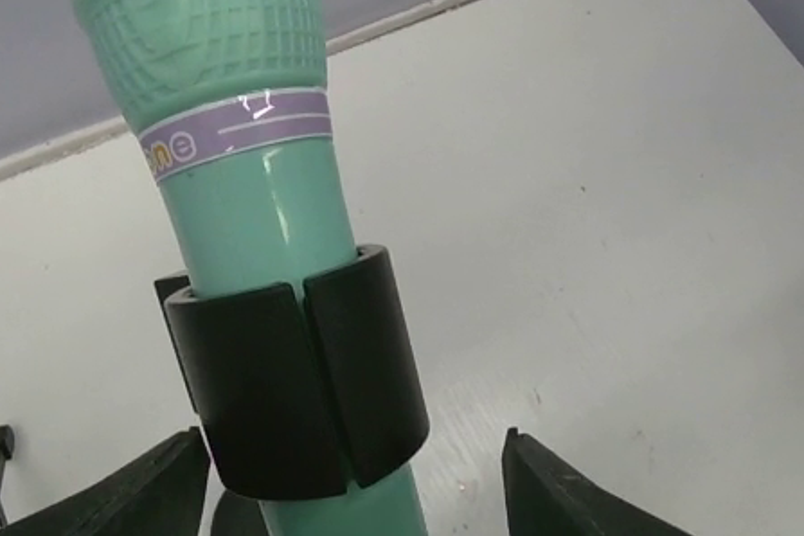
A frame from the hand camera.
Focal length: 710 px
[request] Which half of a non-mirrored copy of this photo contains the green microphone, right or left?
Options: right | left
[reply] left
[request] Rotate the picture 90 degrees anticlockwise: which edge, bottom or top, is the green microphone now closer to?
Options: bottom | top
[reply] bottom
